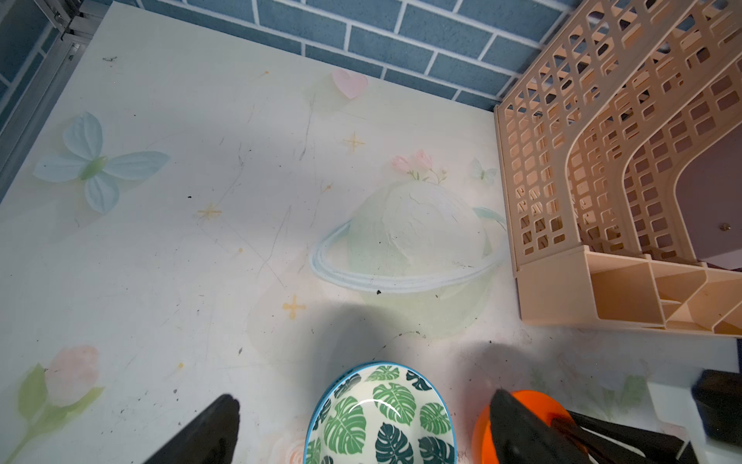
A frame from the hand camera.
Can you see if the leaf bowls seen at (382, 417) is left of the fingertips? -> no
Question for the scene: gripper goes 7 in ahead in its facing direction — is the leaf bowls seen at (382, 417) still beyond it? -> no
